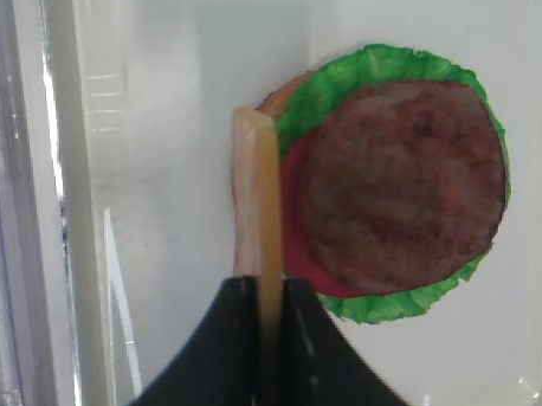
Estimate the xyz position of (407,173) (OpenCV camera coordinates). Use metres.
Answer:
(0.054, -0.012, 0.230)

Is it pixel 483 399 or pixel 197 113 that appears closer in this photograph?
pixel 197 113

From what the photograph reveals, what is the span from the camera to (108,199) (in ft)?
0.82

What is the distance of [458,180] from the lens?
0.770 ft

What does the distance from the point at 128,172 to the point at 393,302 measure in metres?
0.13

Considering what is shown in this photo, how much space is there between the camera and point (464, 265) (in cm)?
24.9

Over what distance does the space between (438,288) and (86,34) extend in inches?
7.21

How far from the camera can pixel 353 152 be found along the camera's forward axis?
0.22 meters

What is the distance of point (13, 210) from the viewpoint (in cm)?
24.0

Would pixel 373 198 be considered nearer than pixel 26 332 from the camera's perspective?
Yes

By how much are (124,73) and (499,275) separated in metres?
0.21

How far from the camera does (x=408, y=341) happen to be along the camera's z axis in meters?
0.30

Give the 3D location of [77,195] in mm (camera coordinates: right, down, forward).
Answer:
(-81, -3, 243)

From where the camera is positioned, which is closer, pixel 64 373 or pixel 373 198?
pixel 373 198

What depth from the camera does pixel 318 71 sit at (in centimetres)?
23.4

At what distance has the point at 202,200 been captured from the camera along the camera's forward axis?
0.26 meters

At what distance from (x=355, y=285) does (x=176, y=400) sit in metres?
0.17
